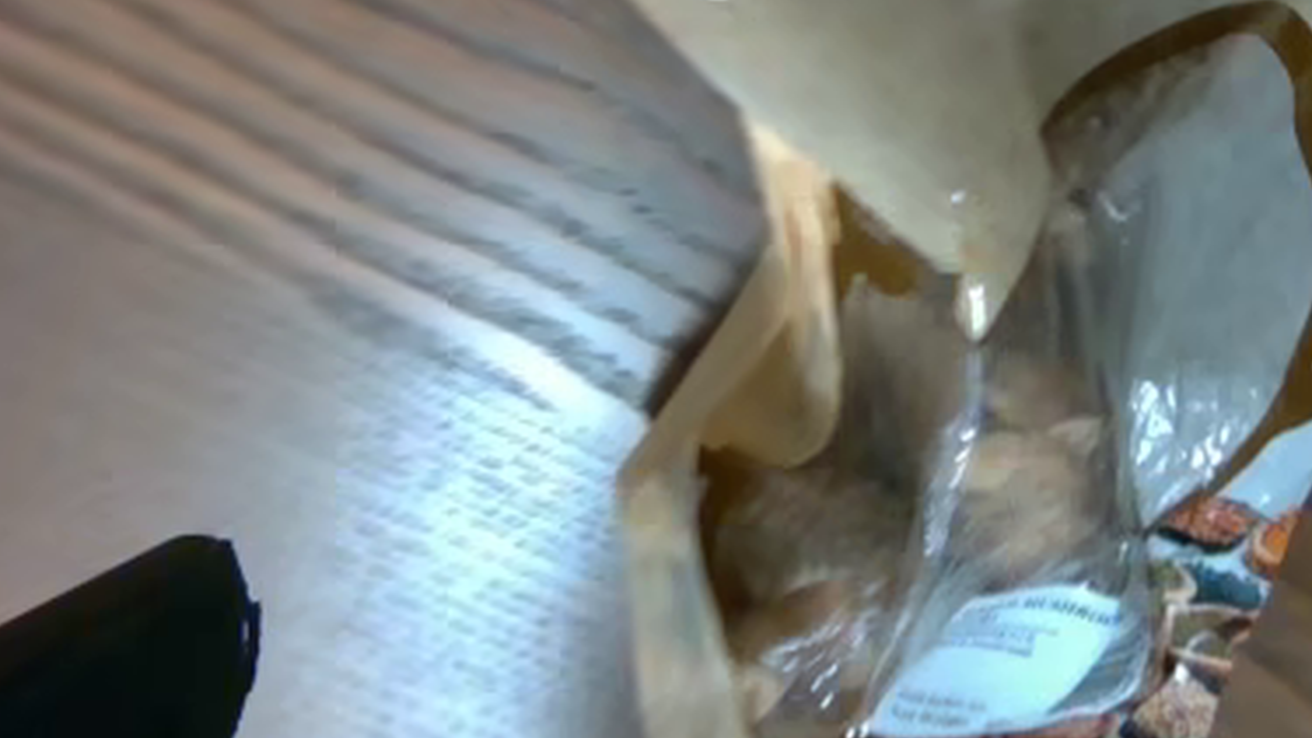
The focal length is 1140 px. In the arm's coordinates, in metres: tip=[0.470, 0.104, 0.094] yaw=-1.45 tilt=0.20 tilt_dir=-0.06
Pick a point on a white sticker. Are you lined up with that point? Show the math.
White sticker: pixel (1037, 659)
Going straight down, the gripper lands at: (766, 263)
Gap right in the picture ≈ 0.045 m
Gap up in the picture ≈ -0.063 m
Picture right, in the arm's axes = (cos(yaw), sin(yaw)) = (cos(-1.45), sin(-1.45)) = (0.121, -0.993)
Picture up, in the arm's axes = (-sin(yaw), cos(yaw)) = (0.993, 0.121)
Move = gap right · picture right + gap up · picture up = 0.045 · (0.121, -0.993) + (-0.063) · (0.993, 0.121) = (-0.057, -0.052) m
New position = tip + move = (0.470, 0.104) + (-0.057, -0.052) = (0.413, 0.052) m
Distance to move = √((-0.057)² + (-0.052)²) = 0.077 m
Lined up (within 0.02 m)? 0.077 ≥ 0.02, so no
